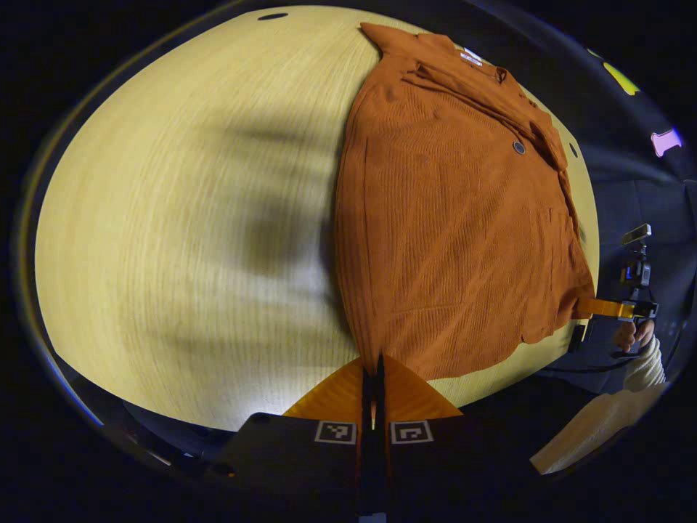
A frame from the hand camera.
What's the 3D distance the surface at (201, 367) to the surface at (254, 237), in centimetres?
approx 11.4 centimetres

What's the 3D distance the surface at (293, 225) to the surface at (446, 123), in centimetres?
approx 18.9 centimetres

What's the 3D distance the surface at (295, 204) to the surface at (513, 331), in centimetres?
approx 25.5 centimetres

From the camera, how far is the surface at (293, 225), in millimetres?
Depth: 148 millimetres.

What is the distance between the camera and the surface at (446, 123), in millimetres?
Around 180 millimetres.

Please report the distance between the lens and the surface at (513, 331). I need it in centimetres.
Maybe 19.6 centimetres.

